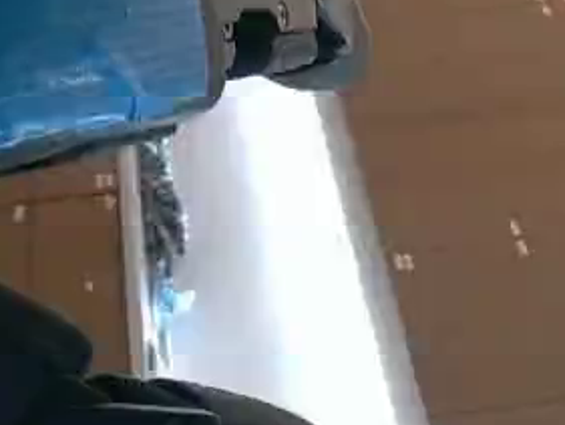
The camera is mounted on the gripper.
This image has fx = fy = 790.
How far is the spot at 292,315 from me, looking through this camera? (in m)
2.36 m
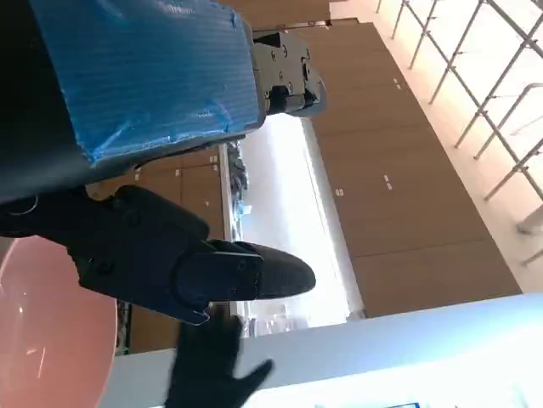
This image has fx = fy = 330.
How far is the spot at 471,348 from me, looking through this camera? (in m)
0.99 m
